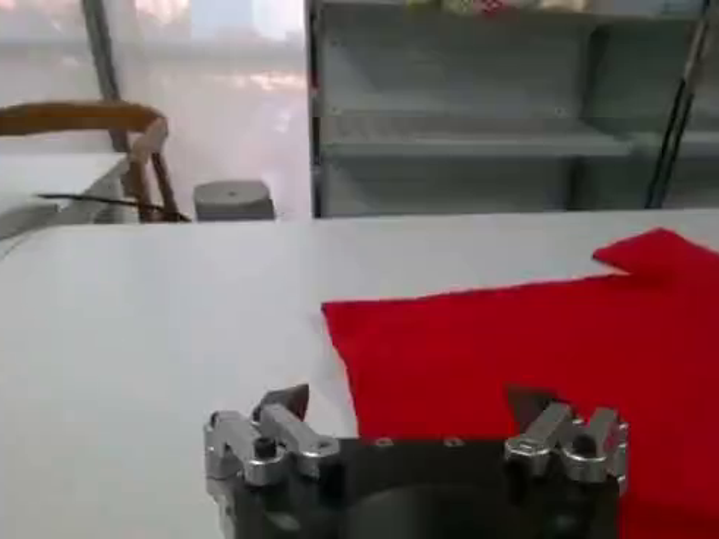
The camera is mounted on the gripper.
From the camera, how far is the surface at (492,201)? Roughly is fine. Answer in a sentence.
I'd estimate 1755 millimeters.
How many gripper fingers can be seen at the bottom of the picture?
There are two gripper fingers.
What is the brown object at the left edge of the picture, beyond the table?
It looks like a wooden chair.
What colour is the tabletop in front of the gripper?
White
